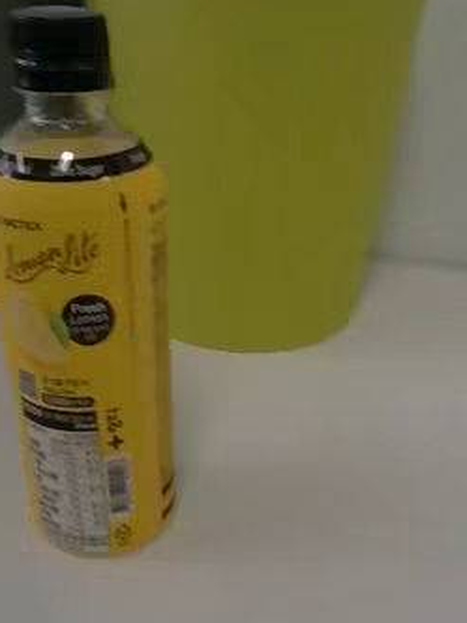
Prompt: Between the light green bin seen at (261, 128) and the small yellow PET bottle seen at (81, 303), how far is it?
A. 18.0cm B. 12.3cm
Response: A. 18.0cm

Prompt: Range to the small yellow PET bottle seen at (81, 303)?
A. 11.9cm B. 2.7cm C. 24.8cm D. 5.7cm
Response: C. 24.8cm

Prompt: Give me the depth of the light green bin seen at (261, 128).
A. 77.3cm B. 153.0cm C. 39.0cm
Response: C. 39.0cm

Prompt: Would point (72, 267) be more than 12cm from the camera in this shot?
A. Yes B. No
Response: A. Yes

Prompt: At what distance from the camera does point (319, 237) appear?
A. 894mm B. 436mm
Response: B. 436mm

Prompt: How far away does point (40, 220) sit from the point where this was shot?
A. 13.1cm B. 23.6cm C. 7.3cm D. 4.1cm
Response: B. 23.6cm

